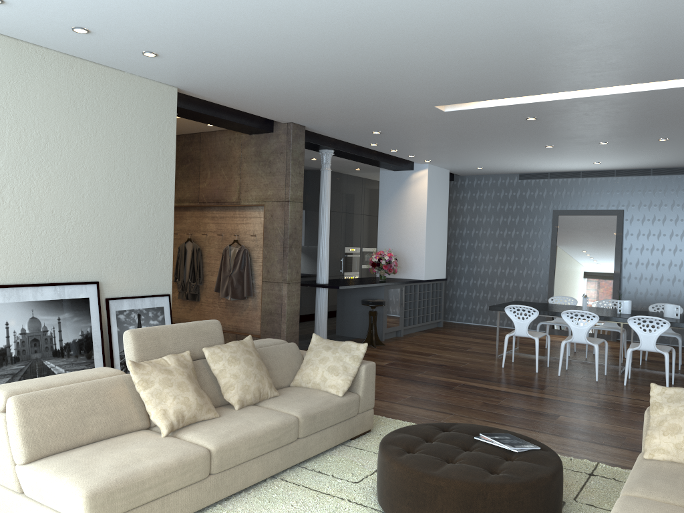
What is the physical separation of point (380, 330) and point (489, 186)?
4139mm

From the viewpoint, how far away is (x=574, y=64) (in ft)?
15.3

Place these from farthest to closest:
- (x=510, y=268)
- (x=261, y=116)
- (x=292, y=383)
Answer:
1. (x=510, y=268)
2. (x=261, y=116)
3. (x=292, y=383)

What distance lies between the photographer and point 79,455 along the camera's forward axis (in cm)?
305

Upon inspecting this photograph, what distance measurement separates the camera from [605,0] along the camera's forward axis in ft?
11.3

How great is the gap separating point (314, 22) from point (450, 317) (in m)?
9.04

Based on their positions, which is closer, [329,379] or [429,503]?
[429,503]

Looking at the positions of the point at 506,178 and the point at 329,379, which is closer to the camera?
the point at 329,379

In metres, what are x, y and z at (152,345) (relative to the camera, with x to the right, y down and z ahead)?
(-1.21, 0.57, 3.80)

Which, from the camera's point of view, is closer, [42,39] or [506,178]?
[42,39]

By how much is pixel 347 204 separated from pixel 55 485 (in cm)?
1002

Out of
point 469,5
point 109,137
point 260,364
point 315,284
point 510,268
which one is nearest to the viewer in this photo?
point 469,5

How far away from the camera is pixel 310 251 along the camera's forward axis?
39.1ft

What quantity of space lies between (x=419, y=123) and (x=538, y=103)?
1558mm

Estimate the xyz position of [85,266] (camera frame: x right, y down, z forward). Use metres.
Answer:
(-2.17, 0.09, 5.02)

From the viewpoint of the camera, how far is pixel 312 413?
13.4 ft

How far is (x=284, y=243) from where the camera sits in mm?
7304

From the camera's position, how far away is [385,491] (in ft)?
10.8

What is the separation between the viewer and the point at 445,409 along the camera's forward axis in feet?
18.3

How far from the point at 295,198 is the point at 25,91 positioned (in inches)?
134

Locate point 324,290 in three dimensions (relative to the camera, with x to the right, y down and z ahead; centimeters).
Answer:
(-25, 50, 869)

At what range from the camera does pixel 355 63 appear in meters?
4.82

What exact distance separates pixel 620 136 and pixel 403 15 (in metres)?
4.83
